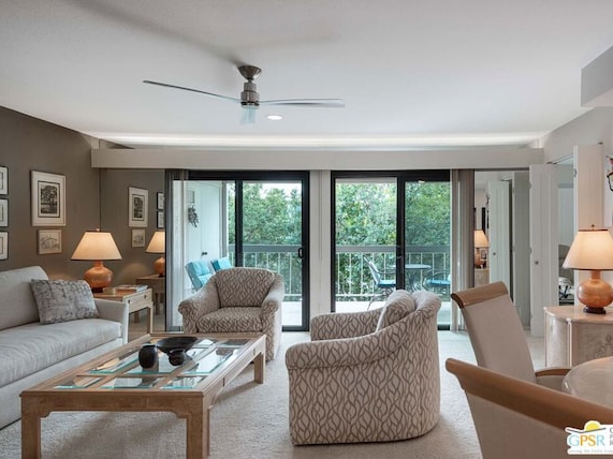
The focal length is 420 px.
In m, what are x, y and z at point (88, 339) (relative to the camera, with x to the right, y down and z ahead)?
(-1.76, 0.89, 3.48)

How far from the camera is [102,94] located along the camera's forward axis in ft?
11.6

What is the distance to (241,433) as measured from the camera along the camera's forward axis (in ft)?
8.57

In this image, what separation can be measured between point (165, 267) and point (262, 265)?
1.17 metres

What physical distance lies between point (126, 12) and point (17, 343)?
7.55ft

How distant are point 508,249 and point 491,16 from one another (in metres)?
4.09

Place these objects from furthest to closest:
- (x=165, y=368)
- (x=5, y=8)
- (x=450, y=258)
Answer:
(x=450, y=258)
(x=165, y=368)
(x=5, y=8)

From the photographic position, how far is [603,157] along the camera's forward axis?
3.49 m

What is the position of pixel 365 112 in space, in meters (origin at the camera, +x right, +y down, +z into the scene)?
(0.56, -1.11, 3.97)

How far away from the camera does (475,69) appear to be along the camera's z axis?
286 centimetres

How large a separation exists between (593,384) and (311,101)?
226cm

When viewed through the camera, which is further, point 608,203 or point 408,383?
point 608,203

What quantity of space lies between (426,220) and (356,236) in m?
0.90

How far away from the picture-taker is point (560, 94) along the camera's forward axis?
335cm

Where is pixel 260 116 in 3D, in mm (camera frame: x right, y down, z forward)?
(-451, -1112, 4171)

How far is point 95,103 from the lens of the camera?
3768mm

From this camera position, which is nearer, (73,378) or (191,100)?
(73,378)

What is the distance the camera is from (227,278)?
454cm

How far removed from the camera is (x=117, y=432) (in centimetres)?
264

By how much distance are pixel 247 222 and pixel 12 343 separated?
2.85m

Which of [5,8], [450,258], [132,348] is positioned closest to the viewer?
[5,8]

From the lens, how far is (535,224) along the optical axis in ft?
15.0

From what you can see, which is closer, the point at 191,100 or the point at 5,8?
the point at 5,8
